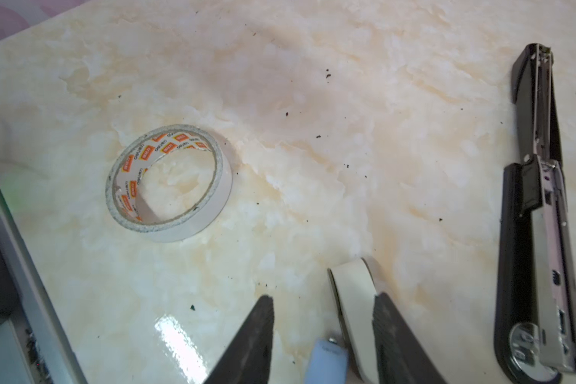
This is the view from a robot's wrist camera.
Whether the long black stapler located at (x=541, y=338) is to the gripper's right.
Yes.

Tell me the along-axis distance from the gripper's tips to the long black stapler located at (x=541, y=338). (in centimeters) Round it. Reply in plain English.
The forward distance from the fingertips along the gripper's pointing direction to the long black stapler located at (x=541, y=338) is 3 cm.

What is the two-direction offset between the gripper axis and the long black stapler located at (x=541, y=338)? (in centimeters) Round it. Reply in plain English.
The sideways and vertical offset from the gripper's axis to the long black stapler located at (x=541, y=338) is 13 cm right and 7 cm down.

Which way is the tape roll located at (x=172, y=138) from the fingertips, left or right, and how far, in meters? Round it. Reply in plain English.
The lateral move that lines the hand up with the tape roll located at (x=172, y=138) is 0.13 m left.

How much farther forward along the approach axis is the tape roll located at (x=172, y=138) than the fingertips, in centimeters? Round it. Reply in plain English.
Along the tool axis, the tape roll located at (x=172, y=138) sits beyond the tool tip by 15 cm.

